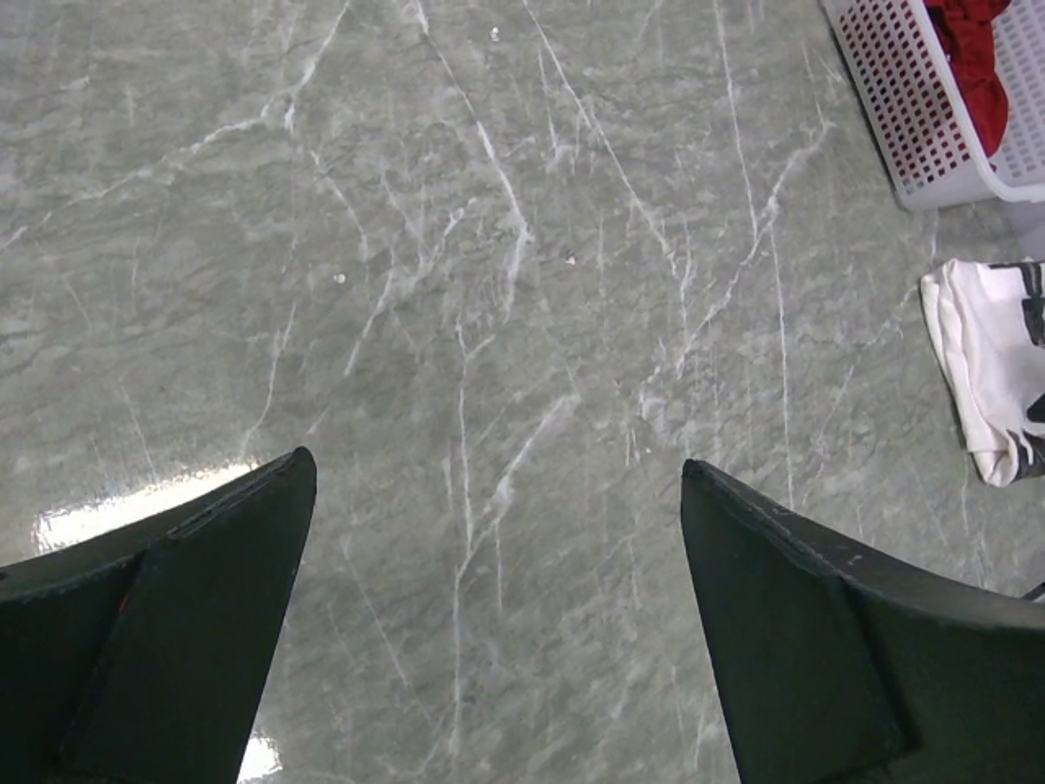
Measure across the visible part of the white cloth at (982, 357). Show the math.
Actual span ≈ 21.6 cm
Edge pixels: (982, 265), (982, 479)
Span in pixels = 479 - 265 = 214 px
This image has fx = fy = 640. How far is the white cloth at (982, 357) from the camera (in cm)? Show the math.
Distance from the camera = focal length × actual span / span in pixels = 640 × 21.6 / 214 = 64.6 cm
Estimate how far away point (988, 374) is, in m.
0.625
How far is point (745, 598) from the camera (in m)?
0.107
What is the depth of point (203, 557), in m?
0.099
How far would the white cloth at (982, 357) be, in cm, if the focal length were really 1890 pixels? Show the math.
Distance from the camera = focal length × actual span / span in pixels = 1890 × 21.6 / 214 = 190.8 cm
